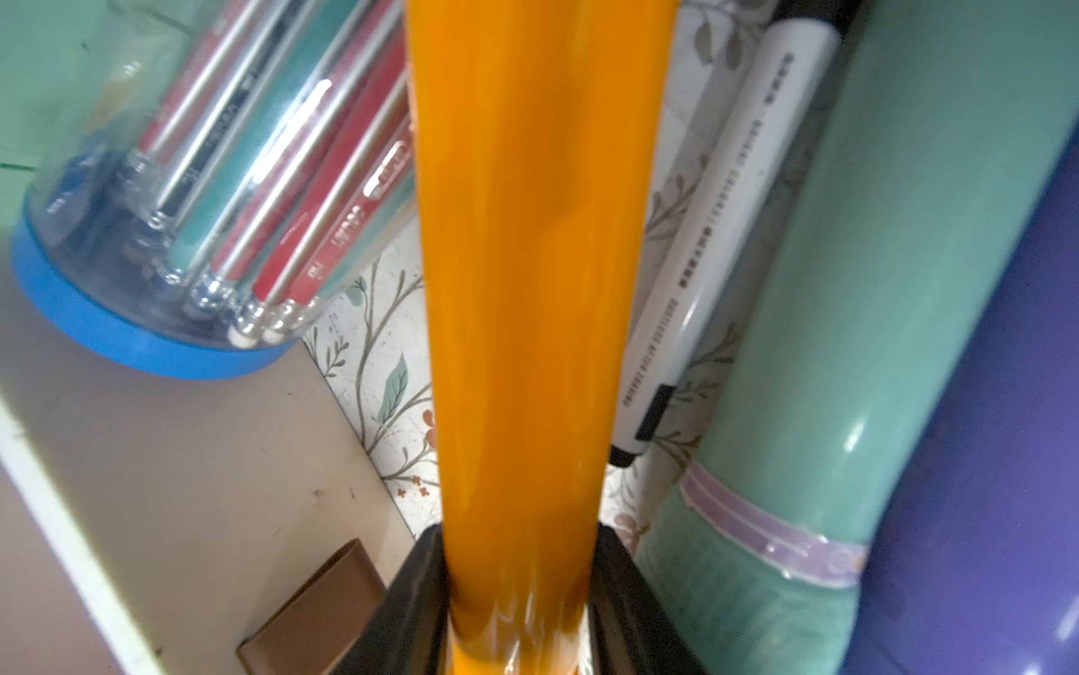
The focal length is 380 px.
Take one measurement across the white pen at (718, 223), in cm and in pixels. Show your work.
Physical size ~ 1.5 cm
Endpoints: (688, 209), (746, 237)
Apparent size = sqrt((746 - 688)**2 + (237 - 209)**2) = 64 px
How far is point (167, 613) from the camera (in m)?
0.089
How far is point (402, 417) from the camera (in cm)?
14.6
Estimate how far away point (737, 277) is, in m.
0.103
